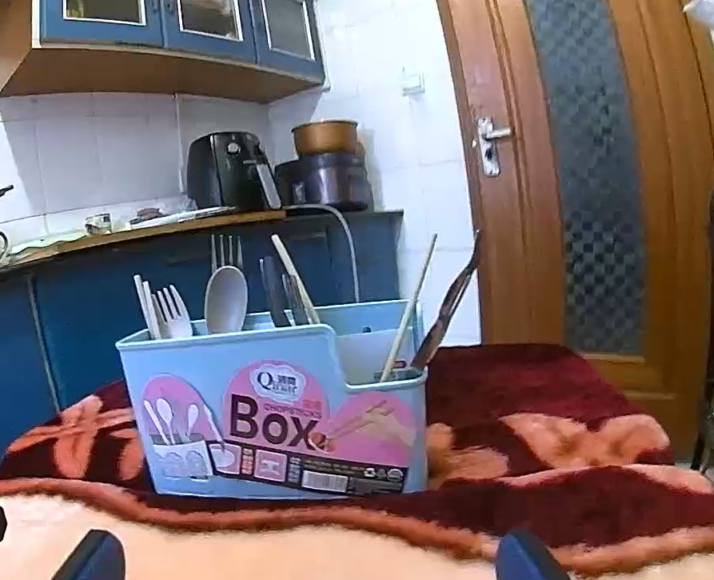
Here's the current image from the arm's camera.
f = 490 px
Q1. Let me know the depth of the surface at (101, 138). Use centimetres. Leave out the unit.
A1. 130.5

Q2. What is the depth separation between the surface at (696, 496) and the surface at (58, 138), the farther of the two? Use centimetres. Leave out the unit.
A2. 97.3

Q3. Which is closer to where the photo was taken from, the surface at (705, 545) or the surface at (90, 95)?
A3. surface at (705, 545)

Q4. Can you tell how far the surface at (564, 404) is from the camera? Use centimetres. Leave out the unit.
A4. 37.0

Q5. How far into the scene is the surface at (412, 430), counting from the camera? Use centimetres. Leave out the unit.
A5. 27.0

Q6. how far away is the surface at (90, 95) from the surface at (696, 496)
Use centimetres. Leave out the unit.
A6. 162.1

